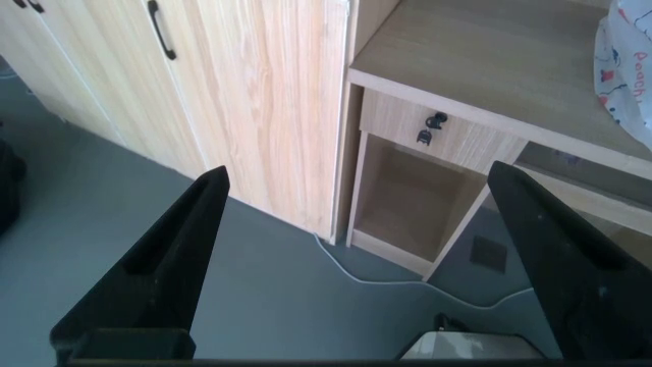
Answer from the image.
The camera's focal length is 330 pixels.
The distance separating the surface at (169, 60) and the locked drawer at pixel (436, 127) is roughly 62 cm.
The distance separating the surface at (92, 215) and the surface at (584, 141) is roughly 148 cm.
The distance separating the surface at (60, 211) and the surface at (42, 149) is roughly 39 cm.
